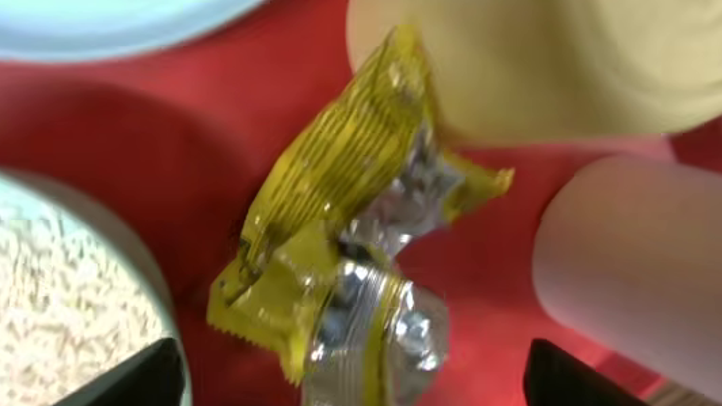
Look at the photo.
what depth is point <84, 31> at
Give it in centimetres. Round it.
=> 12 cm
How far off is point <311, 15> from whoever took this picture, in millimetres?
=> 135 mm
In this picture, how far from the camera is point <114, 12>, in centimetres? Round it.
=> 12 cm
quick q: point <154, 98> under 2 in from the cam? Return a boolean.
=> false
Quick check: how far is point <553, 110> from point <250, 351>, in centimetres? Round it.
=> 13 cm
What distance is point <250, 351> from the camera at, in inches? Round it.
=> 6 in
